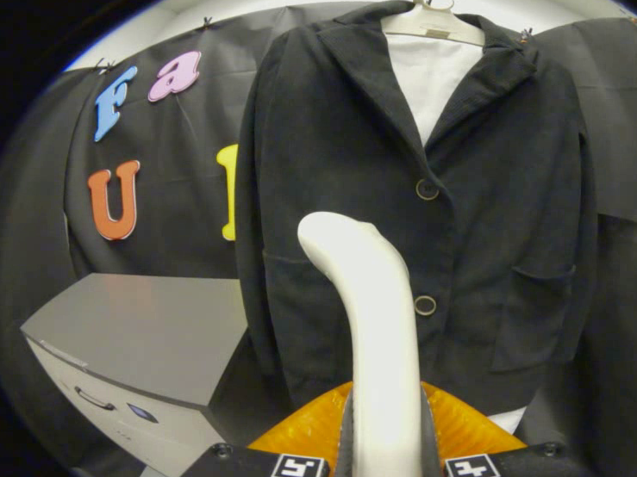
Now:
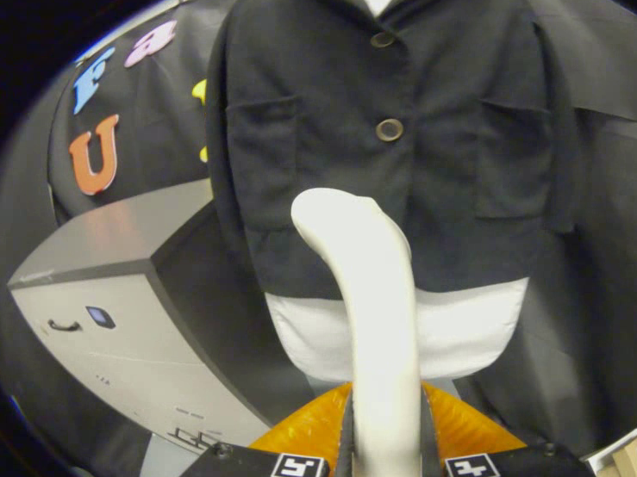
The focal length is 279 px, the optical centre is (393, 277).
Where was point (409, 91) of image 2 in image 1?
[448, 266]
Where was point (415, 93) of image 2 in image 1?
[453, 267]
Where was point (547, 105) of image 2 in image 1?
[575, 256]
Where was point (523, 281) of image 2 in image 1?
[523, 408]
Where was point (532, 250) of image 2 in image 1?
[535, 387]
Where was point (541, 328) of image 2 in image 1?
[540, 418]
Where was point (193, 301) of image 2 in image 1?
[234, 423]
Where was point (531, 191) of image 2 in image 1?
[542, 345]
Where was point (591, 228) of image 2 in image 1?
[595, 335]
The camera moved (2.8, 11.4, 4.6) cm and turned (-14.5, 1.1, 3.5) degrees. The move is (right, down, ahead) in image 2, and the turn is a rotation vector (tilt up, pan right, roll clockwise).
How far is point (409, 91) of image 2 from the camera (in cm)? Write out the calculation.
Same point in image 1: (448, 266)
Lens distortion: too large to triangulate
Depth ≈ 19.6 cm
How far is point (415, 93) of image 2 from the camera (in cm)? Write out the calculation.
Same point in image 1: (453, 267)
Lens distortion: too large to triangulate
Depth ≈ 20.0 cm
